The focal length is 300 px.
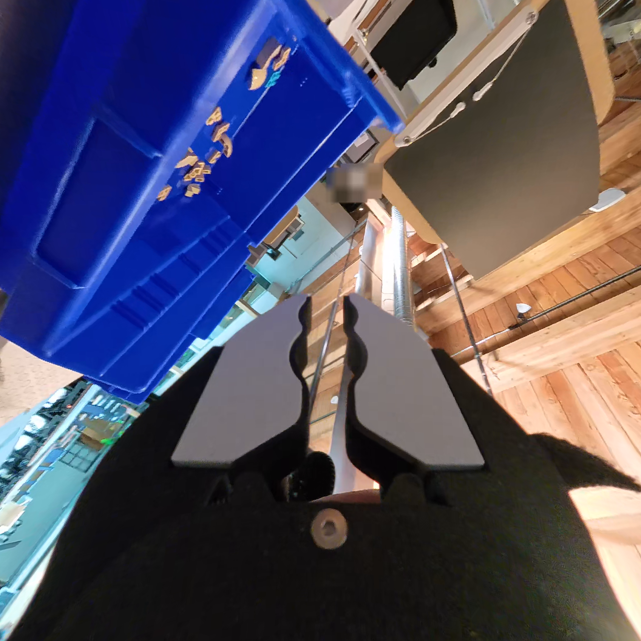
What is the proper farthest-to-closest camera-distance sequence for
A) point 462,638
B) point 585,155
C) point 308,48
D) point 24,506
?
point 24,506 → point 585,155 → point 308,48 → point 462,638

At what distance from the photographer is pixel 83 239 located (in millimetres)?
129

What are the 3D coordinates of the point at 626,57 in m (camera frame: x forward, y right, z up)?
(4.436, 4.609, 3.936)

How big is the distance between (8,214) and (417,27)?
277.4 centimetres

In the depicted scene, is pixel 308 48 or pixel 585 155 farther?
pixel 585 155

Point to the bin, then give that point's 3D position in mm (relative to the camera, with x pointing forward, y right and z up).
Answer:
(130, 176), at (113, -69, 52)

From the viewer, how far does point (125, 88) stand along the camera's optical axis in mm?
99

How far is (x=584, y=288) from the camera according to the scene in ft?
9.41

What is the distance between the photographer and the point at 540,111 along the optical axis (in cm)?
46.1

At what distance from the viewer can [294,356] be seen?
93mm

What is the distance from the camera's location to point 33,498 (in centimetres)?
447.0

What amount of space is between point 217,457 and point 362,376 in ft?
0.14

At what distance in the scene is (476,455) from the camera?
64 mm

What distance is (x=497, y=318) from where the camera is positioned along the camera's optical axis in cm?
341.4

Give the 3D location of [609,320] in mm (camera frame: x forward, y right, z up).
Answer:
(2180, 2137, -10)

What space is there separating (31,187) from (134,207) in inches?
1.92

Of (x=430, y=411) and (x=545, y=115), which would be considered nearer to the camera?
(x=430, y=411)

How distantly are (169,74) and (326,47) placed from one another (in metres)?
0.05
